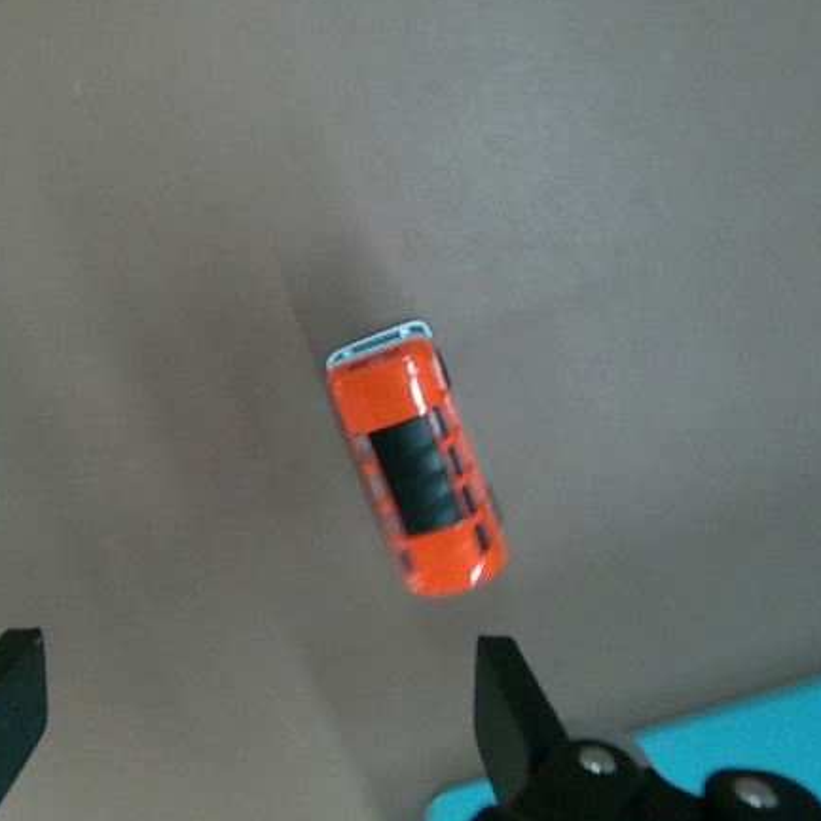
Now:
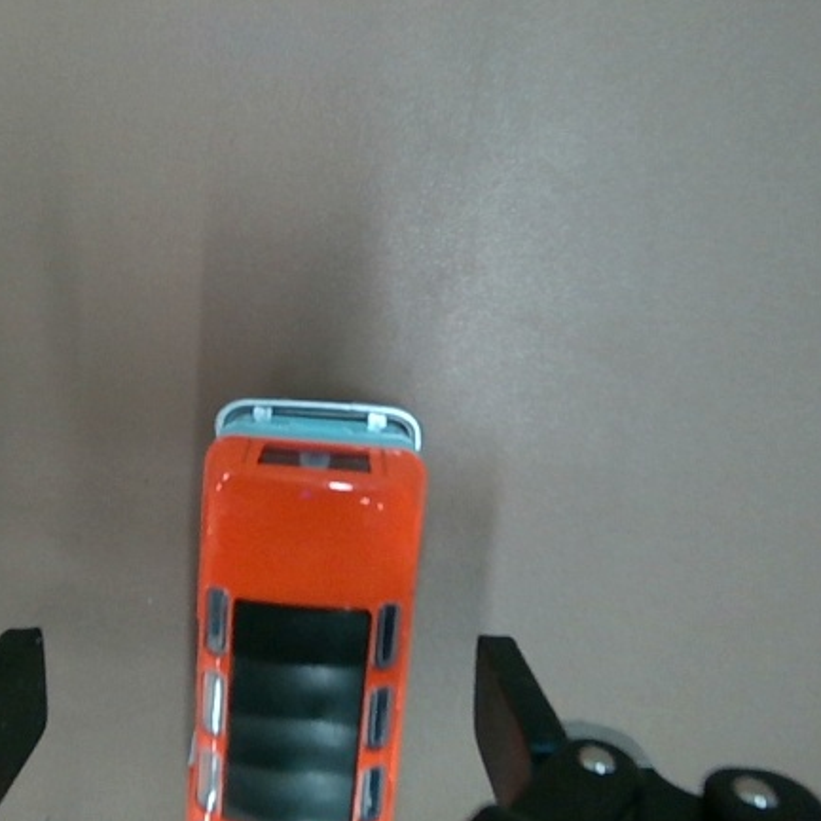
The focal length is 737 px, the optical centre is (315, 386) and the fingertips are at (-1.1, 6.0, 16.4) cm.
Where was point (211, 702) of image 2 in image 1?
[378, 487]
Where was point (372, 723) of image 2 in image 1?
[452, 466]
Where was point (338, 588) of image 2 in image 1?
[409, 409]
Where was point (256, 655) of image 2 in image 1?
[387, 455]
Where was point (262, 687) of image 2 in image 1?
[396, 468]
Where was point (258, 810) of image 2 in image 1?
[421, 528]
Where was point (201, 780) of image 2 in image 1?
[389, 526]
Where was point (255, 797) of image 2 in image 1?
[417, 523]
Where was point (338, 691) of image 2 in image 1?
[431, 456]
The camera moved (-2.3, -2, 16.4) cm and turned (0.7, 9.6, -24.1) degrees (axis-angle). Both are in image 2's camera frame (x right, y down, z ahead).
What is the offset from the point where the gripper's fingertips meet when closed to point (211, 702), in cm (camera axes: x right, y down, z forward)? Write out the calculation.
Match in image 1: (378, 487)
Lens distortion: small
Corrected for the turn = (378, 487) rotated by (-0.7, -9.6, 24.1) degrees = (209, 488)
Parallax in y = 488 - 702 = -214 px
Pixels from centre = 488 - 386 = 102 px
Depth = (focal length · move down - pixels from centre · move ahead) / parallax = (737 · (-2) - 102 · 16.4) / (-214) = (-1474 - 1672.8) / (-214) = -3146.8 / (-214) = 14.7 cm
Right of the camera = (x - centre x) · depth / focal length = (211 - 315) · 14.7 / 737 = -2.1 cm
Down from the camera = (y - centre y) · depth / focal length = (702 - 386) · 14.7 / 737 = 6.3 cm
From the fingertips = (right, down, depth) - fingertips = (-2.1, 6.3, 14.7) - (-1.1, 6.0, 16.4) = (-1.0, 0.3, -1.7) cm
Would closing now pinch that exact spot? yes
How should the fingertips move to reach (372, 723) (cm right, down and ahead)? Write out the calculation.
Match in image 1: (452, 466)
Lens distortion: small
Corrected for the turn = (452, 466) rotated by (-0.7, -9.6, 24.1) degrees = (285, 497)
Parallax in y = 497 - 723 = -226 px
Pixels from centre = 497 - 386 = 111 px
Depth = (focal length · move down - pixels from centre · move ahead) / parallax = (737 · (-2) - 111 · 16.4) / (-226) = (-1474 - 1820.4) / (-226) = -3294.4 / (-226) = 14.6 cm
Right of the camera = (x - centre x) · depth / focal length = (372 - 315) · 14.6 / 737 = 1.1 cm
Down from the camera = (y - centre y) · depth / focal length = (723 - 386) · 14.6 / 737 = 6.7 cm
From the fingertips = (right, down, depth) - fingertips = (1.1, 6.7, 14.6) - (-1.1, 6.0, 16.4) = (2.2, 0.7, -1.8) cm
Would closing now pinch that exact spot? maybe
